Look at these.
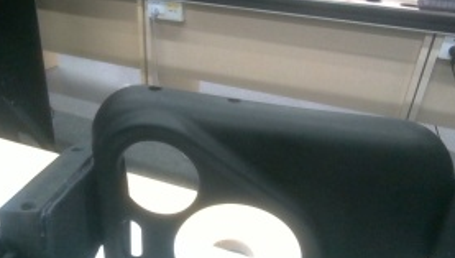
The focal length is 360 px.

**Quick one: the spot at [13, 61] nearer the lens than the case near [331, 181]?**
no

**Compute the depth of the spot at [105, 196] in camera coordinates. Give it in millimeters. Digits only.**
83

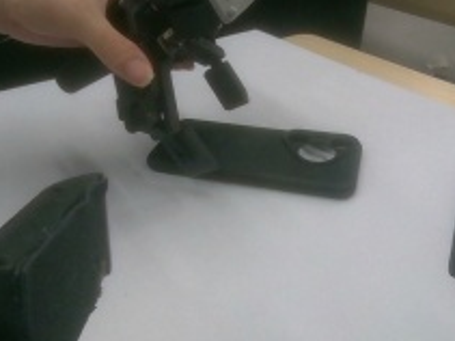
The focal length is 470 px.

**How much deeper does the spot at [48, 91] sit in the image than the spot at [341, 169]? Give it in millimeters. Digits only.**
158

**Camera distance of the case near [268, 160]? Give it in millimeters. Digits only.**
359

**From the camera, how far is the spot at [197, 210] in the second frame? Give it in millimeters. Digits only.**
330

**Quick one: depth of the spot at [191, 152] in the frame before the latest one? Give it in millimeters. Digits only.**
76

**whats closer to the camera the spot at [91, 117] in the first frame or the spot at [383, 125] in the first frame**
spot at [383, 125] in the first frame

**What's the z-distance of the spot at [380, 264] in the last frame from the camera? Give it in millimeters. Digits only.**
279

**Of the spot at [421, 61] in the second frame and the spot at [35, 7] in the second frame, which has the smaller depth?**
spot at [35, 7] in the second frame

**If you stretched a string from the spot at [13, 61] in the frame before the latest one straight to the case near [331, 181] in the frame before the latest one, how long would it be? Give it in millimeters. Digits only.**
1535

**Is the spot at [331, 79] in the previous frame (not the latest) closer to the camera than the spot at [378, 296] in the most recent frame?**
no

